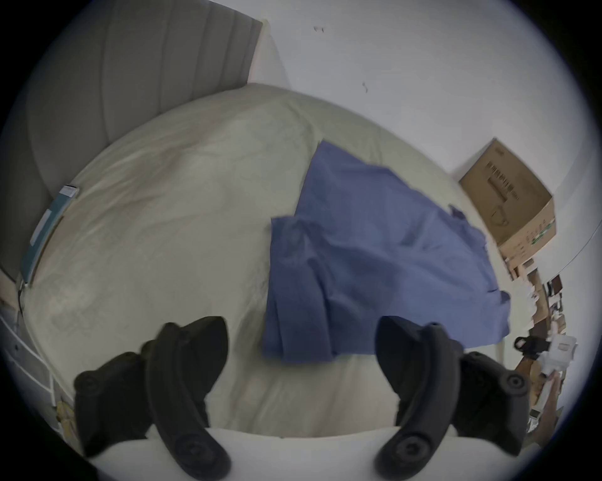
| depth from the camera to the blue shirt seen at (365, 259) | 188 mm |
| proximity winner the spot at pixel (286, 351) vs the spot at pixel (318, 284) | the spot at pixel (286, 351) |
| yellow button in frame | no |
